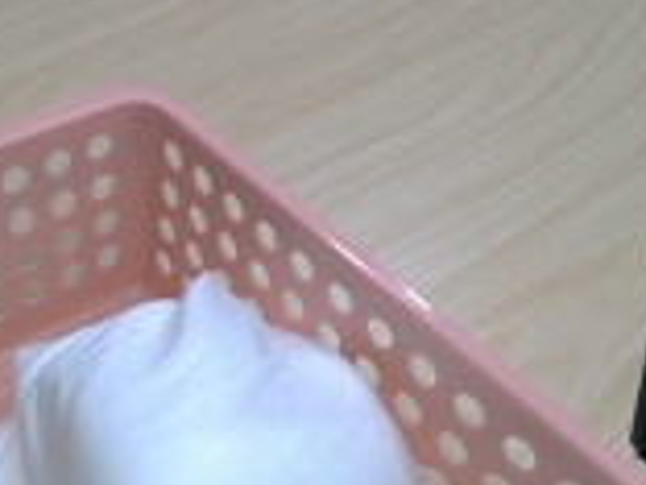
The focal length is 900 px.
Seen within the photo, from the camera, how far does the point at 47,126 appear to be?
0.867 ft

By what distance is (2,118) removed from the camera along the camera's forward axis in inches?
15.62

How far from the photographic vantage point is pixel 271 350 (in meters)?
0.231

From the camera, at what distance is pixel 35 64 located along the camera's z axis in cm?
43.0

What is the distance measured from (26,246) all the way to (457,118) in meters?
0.231

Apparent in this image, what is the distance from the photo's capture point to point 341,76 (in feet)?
1.487

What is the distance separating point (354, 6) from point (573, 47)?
118mm

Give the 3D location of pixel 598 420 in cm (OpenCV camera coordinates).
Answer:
(9.1, 6.0, 32.1)

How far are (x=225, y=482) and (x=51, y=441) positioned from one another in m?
0.050

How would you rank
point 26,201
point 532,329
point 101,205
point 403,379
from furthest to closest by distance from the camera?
point 532,329 → point 101,205 → point 26,201 → point 403,379

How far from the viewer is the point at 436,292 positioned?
13.94 inches

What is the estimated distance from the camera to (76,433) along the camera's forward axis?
0.659ft

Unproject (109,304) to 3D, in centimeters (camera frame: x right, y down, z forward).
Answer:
(-7.8, 2.3, 32.1)

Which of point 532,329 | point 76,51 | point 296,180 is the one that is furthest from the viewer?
point 76,51

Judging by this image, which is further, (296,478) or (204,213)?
(204,213)

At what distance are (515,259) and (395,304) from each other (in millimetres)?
151

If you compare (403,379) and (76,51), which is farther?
(76,51)

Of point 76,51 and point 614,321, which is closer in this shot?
point 614,321

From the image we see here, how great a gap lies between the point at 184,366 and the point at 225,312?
27mm

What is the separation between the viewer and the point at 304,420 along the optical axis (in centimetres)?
21.1

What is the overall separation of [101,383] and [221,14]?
1.040 feet

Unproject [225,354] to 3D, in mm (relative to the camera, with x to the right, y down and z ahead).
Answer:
(-24, 27, 219)

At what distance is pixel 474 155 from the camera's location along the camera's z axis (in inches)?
16.51
